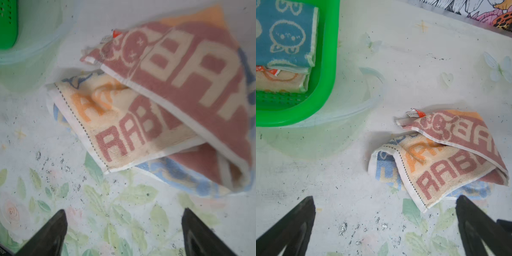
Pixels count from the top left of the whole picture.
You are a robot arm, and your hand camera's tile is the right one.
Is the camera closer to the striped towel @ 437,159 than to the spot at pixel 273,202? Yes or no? No
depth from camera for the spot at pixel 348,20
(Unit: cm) 29.7 cm
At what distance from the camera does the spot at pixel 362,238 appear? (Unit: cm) 24.6 cm
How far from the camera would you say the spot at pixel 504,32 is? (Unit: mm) 451 mm
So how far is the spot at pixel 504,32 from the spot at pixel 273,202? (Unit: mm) 719 mm
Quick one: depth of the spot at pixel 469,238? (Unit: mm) 84 mm
